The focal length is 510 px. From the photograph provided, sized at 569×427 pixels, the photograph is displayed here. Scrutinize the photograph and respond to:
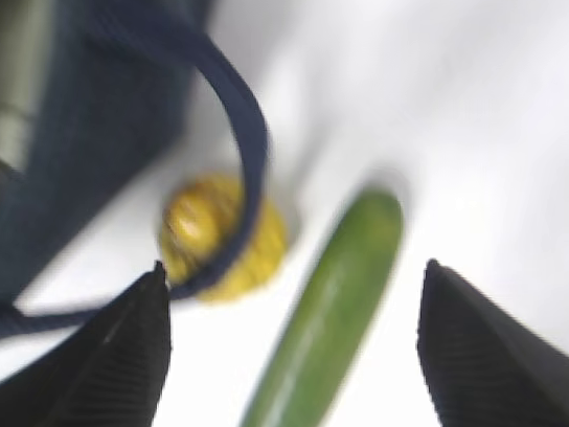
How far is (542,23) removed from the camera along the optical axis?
0.282 meters

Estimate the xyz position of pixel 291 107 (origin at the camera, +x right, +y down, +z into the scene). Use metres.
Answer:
(0.004, -0.063, 0.305)

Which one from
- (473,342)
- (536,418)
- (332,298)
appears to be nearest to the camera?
(536,418)

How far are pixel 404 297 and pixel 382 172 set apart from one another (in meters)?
0.075

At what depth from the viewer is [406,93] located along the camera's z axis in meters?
0.294

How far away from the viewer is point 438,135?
29.3 centimetres

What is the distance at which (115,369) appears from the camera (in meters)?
0.090

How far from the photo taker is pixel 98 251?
0.329 meters

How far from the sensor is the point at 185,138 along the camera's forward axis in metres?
0.315

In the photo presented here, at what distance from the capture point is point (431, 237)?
29.8cm

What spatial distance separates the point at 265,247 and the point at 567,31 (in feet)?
0.672

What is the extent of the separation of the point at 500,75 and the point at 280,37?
0.128 metres

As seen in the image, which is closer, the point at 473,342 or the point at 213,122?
the point at 473,342

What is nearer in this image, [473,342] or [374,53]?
[473,342]

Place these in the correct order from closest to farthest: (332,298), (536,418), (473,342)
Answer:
(536,418) → (473,342) → (332,298)

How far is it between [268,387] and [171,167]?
14.1 cm

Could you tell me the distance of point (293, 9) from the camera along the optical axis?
0.302 meters

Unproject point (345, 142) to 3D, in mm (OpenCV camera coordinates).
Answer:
(36, -42, 301)

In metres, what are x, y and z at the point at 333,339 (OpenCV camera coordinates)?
(0.025, 0.065, 0.268)

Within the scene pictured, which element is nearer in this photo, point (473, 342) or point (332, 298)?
point (473, 342)

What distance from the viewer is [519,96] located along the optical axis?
0.935 feet

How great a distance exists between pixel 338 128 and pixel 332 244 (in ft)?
0.249

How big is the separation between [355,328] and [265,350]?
7.1 centimetres
